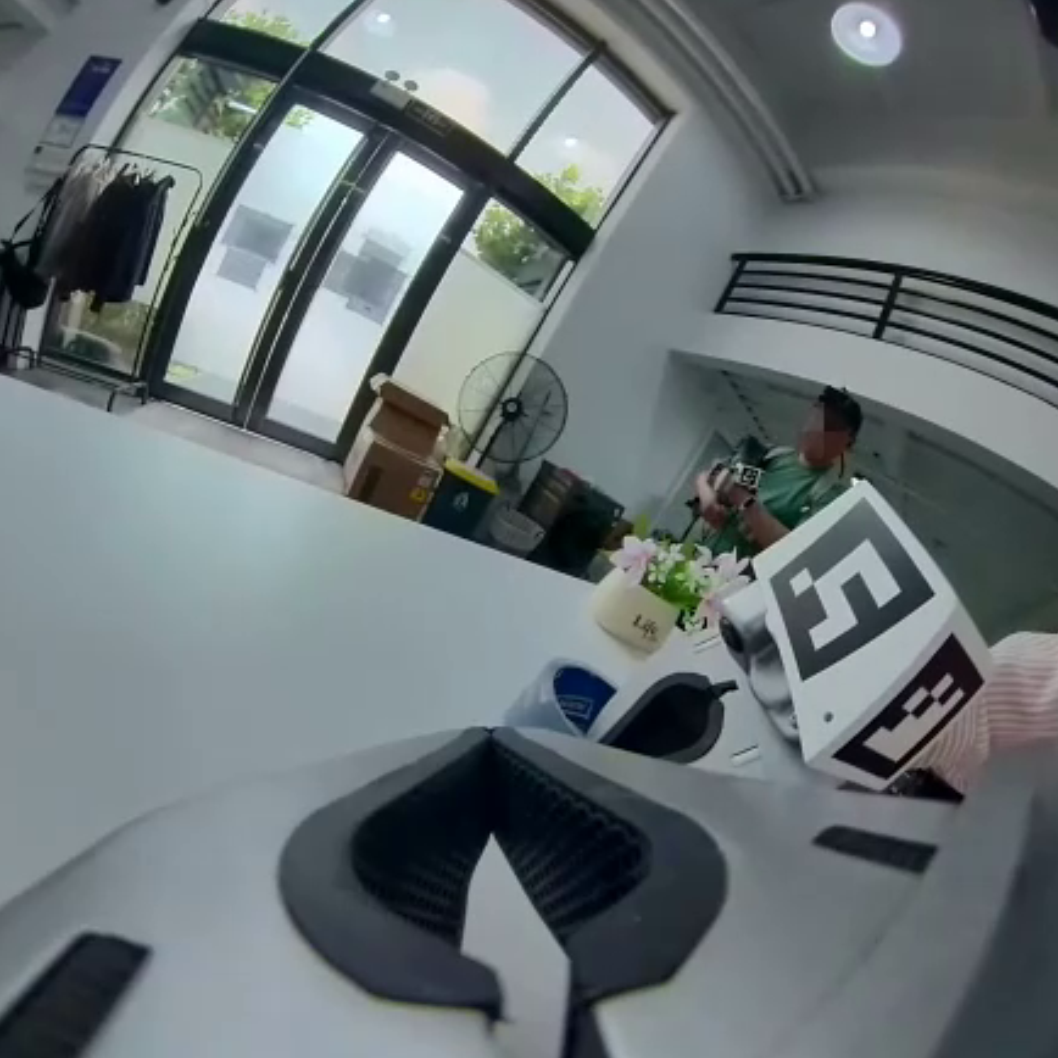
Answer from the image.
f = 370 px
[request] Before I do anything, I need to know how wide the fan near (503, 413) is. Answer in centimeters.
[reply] approx. 85.9 centimeters
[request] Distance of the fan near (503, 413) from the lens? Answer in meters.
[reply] approx. 2.473 meters
